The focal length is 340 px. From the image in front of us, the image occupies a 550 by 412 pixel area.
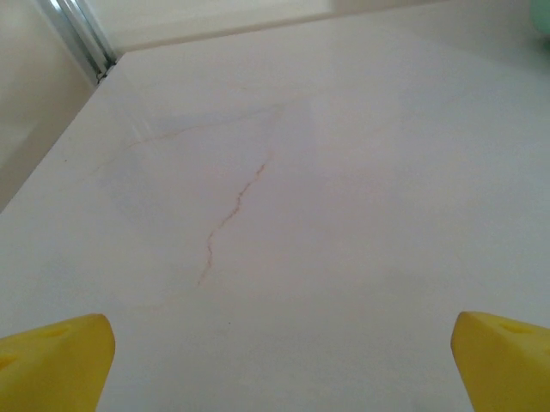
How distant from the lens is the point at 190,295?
177mm

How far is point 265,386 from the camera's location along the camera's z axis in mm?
142

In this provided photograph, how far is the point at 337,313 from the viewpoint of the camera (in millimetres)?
156

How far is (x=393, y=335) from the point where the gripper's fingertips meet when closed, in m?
0.074

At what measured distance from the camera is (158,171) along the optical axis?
0.252 meters

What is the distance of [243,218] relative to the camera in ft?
0.670

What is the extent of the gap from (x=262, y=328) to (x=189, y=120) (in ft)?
0.647

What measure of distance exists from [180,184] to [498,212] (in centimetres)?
19.3

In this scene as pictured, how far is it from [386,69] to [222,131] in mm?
146

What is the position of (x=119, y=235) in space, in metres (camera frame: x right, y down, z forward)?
(-0.101, 0.019, 0.217)

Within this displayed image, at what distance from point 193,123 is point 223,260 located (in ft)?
0.481

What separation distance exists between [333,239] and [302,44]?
0.241 m

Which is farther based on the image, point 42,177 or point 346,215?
point 42,177

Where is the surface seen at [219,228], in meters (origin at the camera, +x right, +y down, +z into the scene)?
(-0.034, 0.014, 0.203)

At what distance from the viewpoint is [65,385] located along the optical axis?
7.6 centimetres

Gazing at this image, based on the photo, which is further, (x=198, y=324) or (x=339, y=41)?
(x=339, y=41)

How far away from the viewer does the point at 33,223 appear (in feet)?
0.793

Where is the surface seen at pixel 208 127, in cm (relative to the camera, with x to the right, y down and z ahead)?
(-5.5, -6.4, 27.7)

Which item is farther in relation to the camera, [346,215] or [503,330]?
[346,215]

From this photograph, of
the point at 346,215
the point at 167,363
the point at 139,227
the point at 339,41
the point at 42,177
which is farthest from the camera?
the point at 339,41

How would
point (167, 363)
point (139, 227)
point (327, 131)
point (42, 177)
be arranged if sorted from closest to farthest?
point (167, 363) < point (139, 227) < point (327, 131) < point (42, 177)

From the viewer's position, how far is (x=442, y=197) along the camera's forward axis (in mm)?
185

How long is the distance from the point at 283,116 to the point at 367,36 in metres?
0.139

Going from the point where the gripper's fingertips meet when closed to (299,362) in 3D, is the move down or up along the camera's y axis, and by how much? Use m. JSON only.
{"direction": "down", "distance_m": 0.033}

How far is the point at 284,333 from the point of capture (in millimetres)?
155

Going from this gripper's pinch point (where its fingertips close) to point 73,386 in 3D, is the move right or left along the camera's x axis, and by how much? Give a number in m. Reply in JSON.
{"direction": "left", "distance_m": 0.049}

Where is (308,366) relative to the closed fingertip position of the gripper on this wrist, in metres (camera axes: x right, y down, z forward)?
(0.013, 0.034, 0.050)
